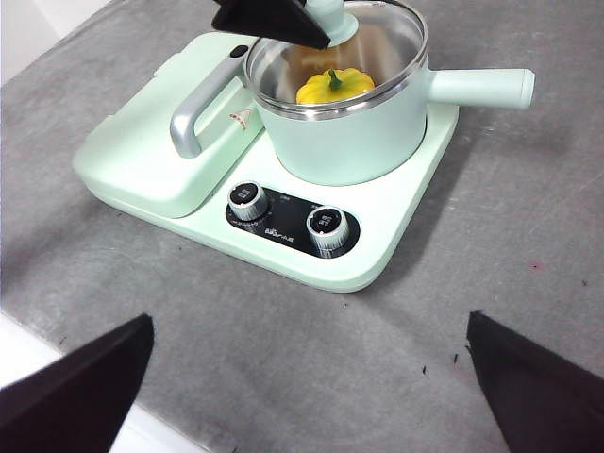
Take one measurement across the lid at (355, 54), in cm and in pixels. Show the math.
Physical size ≈ 15.2 cm
Edges: (256, 99), (425, 24)
Size in the image = sqrt((425 - 256)^2 + (99 - 24)^2) = 185 px
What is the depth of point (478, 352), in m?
0.113
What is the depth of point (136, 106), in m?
0.486
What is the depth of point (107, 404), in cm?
10.0
